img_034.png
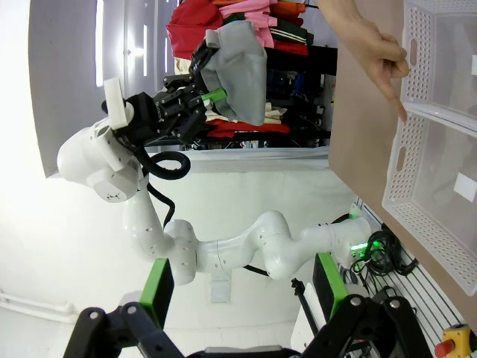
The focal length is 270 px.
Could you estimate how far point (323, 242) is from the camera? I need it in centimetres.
84.8 cm, roughly.
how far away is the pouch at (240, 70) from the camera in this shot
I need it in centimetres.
The camera is 33.7 cm from the pouch at (240, 70).
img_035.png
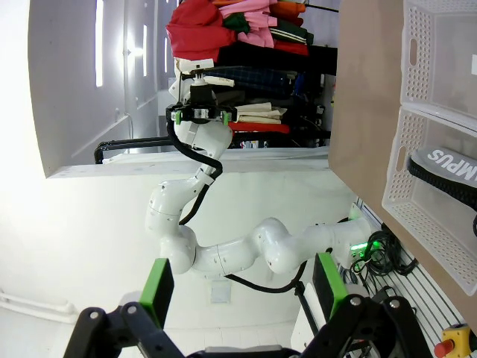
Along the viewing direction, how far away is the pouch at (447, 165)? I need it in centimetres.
Roughly 35.3 cm.
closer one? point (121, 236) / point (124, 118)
It's point (121, 236).
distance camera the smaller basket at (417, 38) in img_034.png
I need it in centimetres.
I'd say 37.2 cm.
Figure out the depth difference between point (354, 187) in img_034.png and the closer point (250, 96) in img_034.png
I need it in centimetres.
Around 36.3 cm, I think.
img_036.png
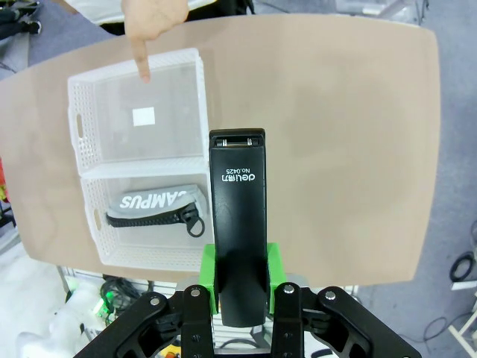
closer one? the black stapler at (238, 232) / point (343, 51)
The black stapler at (238, 232) is in front.
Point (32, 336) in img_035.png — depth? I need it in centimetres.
Roughly 201.5 cm from the viewpoint.
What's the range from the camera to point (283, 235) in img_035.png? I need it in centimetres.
Approximately 84.7 cm.
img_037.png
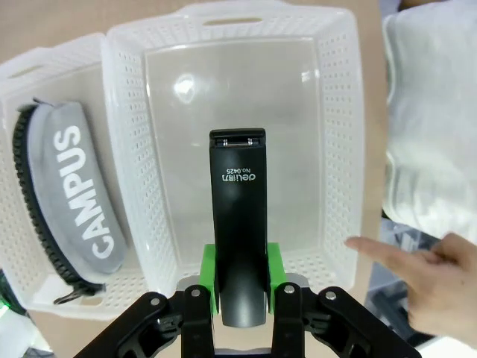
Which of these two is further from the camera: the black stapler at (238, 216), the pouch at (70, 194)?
The pouch is further.
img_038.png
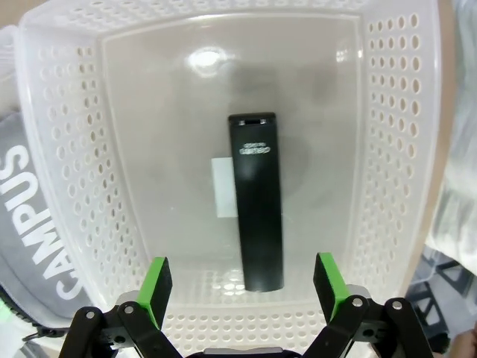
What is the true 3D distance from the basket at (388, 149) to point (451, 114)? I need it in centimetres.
Best guess: 9.4 cm.
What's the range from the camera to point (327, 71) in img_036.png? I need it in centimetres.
It's about 46.6 cm away.
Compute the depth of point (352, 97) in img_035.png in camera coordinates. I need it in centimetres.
I'd say 72.5 cm.
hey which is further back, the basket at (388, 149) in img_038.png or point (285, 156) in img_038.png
Point (285, 156) in img_038.png is deeper.
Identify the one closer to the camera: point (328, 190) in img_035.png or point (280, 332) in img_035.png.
Going with point (328, 190) in img_035.png.
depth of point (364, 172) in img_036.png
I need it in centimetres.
51.2 cm or so.
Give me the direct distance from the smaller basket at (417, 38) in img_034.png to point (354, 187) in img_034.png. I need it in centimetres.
They're about 48.2 cm apart.
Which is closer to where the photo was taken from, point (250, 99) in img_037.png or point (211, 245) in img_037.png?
Point (211, 245) in img_037.png is in front.
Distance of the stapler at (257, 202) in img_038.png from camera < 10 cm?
no
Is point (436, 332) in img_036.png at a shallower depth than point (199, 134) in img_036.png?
no
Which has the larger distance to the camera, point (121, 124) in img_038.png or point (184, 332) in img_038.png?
Probably point (184, 332) in img_038.png.
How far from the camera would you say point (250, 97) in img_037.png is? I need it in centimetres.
Approximately 27.6 cm.
